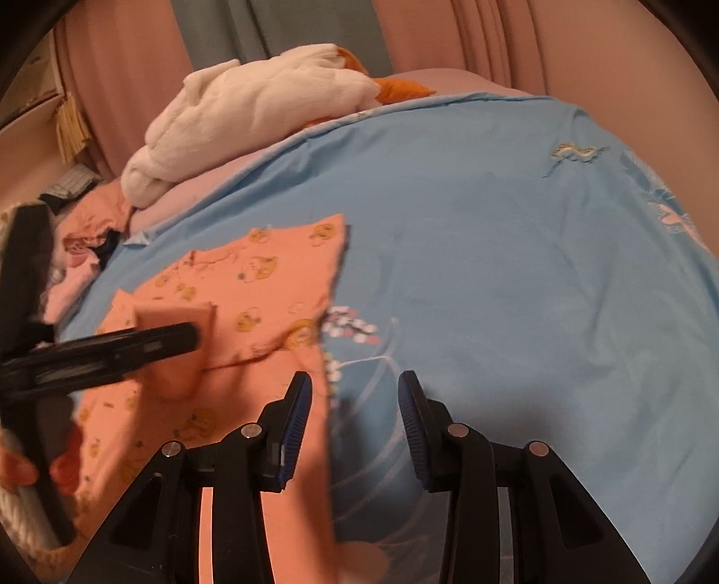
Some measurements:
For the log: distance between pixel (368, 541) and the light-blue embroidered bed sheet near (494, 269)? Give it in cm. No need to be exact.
~20 cm
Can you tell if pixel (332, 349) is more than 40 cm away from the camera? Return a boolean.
false
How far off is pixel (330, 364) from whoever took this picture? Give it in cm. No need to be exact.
~18 cm
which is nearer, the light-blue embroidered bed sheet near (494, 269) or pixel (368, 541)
pixel (368, 541)
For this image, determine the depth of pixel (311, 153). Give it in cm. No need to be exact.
~35 cm
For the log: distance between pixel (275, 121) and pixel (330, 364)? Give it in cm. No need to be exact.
~44 cm
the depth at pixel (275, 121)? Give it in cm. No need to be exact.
~39 cm
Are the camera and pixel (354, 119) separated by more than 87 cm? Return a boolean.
false
